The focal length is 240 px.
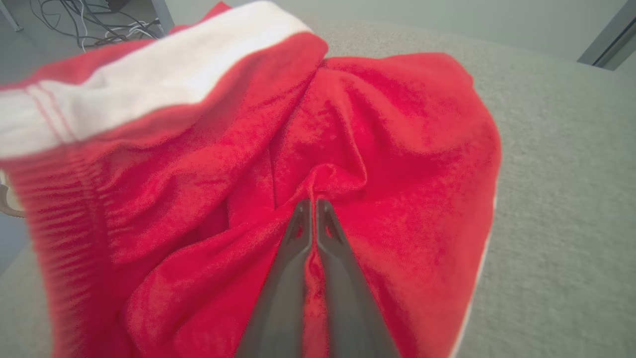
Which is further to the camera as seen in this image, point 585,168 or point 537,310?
point 585,168

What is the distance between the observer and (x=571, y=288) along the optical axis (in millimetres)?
88

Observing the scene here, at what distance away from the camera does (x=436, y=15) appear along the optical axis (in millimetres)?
434

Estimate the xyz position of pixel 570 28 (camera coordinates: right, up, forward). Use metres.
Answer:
(0.422, 0.267, 0.376)

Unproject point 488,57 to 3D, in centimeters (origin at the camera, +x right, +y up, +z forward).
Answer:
(12.7, 9.8, 17.7)

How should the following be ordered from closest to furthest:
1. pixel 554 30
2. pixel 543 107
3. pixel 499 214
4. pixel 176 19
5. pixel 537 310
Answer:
1. pixel 537 310
2. pixel 499 214
3. pixel 543 107
4. pixel 554 30
5. pixel 176 19

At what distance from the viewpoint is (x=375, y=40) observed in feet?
0.62

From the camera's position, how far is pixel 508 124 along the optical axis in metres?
0.14

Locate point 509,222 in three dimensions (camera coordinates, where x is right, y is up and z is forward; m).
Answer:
(0.084, -0.015, 0.104)

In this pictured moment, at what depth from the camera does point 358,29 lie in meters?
0.20

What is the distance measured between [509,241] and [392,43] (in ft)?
0.53

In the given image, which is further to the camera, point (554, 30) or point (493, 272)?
point (554, 30)

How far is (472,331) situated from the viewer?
0.08 meters

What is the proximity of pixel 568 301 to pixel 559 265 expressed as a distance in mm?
14

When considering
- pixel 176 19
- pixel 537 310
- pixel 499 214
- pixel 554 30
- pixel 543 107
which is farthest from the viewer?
pixel 176 19

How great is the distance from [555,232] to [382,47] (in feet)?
0.52

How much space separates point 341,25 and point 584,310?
0.23 m

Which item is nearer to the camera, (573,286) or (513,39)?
(573,286)

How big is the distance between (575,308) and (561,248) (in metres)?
0.02

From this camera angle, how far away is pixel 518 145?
0.13 meters

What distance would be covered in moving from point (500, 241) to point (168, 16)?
88.8 cm

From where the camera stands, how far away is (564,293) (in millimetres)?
88

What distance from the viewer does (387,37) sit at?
0.623 ft
